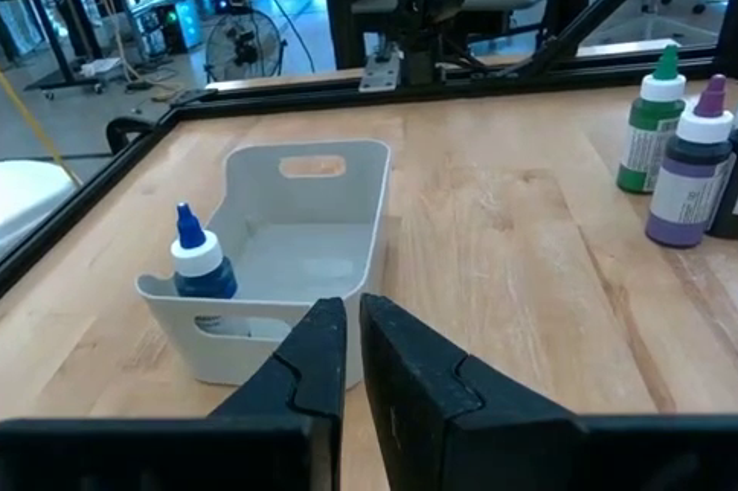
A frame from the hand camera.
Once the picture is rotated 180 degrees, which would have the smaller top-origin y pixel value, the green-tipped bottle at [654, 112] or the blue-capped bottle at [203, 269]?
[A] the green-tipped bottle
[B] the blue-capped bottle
B
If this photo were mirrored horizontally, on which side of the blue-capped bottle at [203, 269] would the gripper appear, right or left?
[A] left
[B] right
A
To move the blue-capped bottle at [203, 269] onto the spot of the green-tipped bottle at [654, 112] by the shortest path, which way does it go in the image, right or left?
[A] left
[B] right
B
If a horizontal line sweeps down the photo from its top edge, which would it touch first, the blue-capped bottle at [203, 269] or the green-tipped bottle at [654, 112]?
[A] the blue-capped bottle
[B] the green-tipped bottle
B
